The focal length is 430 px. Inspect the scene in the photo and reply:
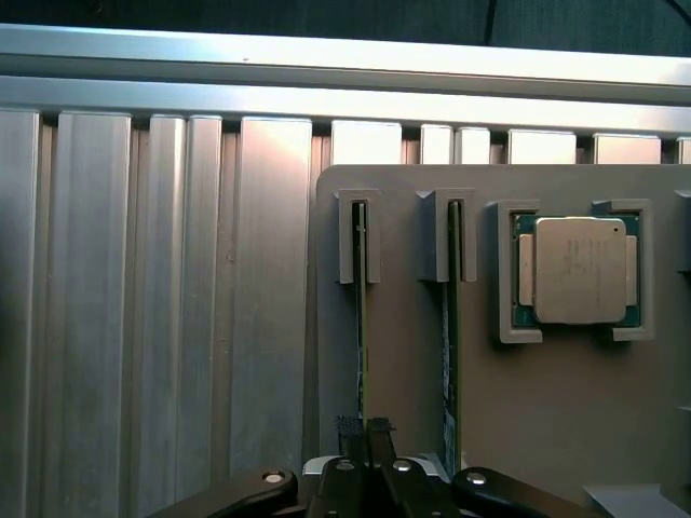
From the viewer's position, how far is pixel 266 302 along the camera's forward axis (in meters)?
0.187

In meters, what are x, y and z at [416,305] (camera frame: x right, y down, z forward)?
(0.030, 0.018, 0.180)

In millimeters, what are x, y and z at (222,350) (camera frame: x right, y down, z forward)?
(-54, 38, 187)

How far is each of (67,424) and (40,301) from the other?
0.055 m

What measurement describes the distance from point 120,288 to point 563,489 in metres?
0.212

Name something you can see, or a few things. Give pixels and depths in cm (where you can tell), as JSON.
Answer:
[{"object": "silver processor", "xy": [580, 271], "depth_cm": 16.8}, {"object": "grey holder", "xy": [405, 378], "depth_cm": 17.9}, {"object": "ram", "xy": [360, 325]}]

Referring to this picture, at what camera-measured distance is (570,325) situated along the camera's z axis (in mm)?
182

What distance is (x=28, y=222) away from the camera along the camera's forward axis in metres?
0.183

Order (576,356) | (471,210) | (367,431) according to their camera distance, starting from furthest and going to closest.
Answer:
(576,356)
(471,210)
(367,431)

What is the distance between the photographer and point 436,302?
180 mm

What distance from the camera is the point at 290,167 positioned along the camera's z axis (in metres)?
0.188

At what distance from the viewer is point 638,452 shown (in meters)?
0.184

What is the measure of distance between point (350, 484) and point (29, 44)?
0.220 metres

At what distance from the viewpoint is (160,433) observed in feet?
0.609

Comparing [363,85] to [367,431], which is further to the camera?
[363,85]

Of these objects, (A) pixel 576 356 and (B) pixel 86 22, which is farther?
(B) pixel 86 22

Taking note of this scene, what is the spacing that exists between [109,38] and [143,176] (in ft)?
0.203

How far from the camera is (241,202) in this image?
0.188 meters
